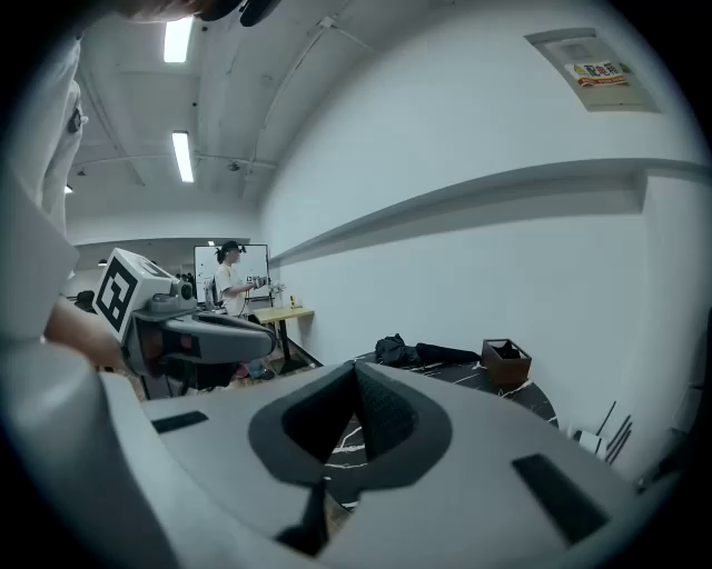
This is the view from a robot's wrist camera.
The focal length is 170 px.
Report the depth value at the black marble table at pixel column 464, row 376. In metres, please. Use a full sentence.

The range from the camera to the black marble table at pixel column 464, row 376 is 0.531 m.

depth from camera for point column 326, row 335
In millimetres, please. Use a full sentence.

The distance from the camera to point column 326, row 335 is 1705 mm.

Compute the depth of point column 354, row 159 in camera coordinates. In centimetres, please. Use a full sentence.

The distance between the lens and point column 354, row 159 is 103.9 cm.

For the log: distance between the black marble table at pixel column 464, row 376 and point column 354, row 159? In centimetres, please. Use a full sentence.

The straight-line distance between the black marble table at pixel column 464, row 376 and point column 354, row 159 is 140.4 cm.

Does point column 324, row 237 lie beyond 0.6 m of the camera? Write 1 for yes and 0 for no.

1

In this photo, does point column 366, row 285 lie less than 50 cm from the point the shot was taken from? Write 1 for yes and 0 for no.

0

